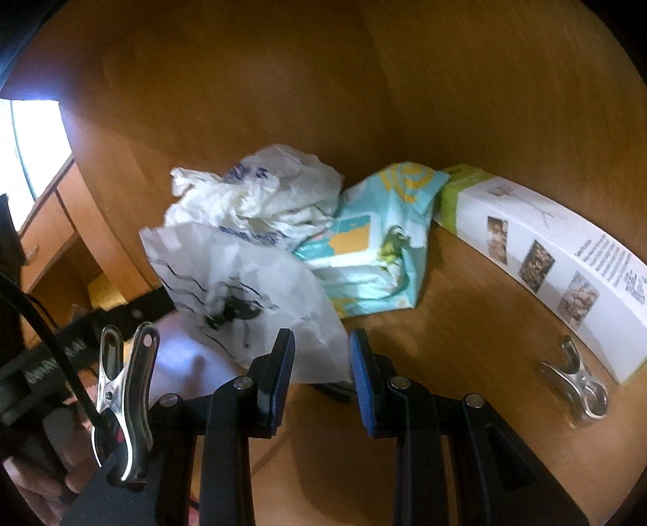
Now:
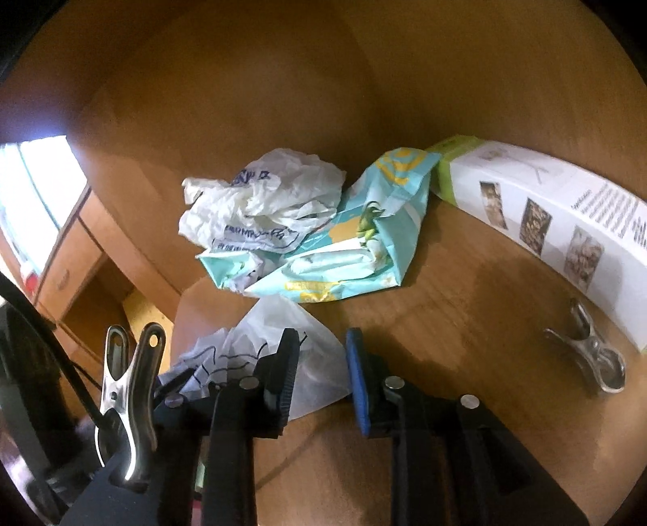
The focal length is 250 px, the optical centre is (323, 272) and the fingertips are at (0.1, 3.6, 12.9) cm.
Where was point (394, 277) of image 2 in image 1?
[408, 300]
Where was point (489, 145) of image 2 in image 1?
[496, 181]
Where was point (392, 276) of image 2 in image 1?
[405, 298]
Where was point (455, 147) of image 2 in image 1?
[462, 177]
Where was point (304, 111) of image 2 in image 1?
[309, 109]
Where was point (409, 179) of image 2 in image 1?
[418, 197]
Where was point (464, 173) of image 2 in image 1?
[471, 205]
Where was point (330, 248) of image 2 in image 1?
[336, 261]
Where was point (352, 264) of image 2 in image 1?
[367, 284]
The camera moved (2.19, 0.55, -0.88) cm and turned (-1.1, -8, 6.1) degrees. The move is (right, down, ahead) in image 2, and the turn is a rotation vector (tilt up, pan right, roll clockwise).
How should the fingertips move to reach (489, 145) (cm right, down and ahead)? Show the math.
Match in image 1: (496, 181)
Lens distortion: large, but it mostly cancels out here
Without the rotation = (496, 181) rotated by (1.1, 8, -6.1) degrees = (542, 142)
Parallax in x = 542 − 489 = 53 px
Pixels from centre = 542 − 323 = 219 px
Depth = (focal length × move right − pixels from centre × move ahead) ÷ parallax = (250 × 2.19 − 219 × (-0.88)) ÷ 53 = (547.5 − (-192.72)) ÷ 53 = 740.22 ÷ 53 = 14.0 cm
Right of the camera ≈ 12.5 cm
Down from the camera ≈ -9.6 cm
Offset = (right, down, depth) − fingertips = (12.5, -9.6, 14.0) − (0.1, 3.6, 12.9) = (12.4, -13.2, 1.1) cm
Between the fingers? no
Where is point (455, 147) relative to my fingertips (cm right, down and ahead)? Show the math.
Match in image 1: (462, 177)
Lens distortion: large, but it mostly cancels out here
Without the rotation = (462, 177) rotated by (1.1, 8, -6.1) degrees = (501, 145)
Parallax in x = 501 − 455 = 46 px
Pixels from centre = 501 − 323 = 178 px
Depth = (focal length × move right − pixels from centre × move ahead) ÷ parallax = (250 × 2.19 − 178 × (-0.88)) ÷ 46 = (547.5 − (-156.64)) ÷ 46 = 704.14 ÷ 46 = 15.3 cm
Right of the camera ≈ 9.9 cm
Down from the camera ≈ -9.4 cm
Offset = (right, down, depth) − fingertips = (9.9, -9.4, 15.3) − (0.1, 3.6, 12.9) = (9.8, -13.0, 2.4) cm
Between the fingers? no
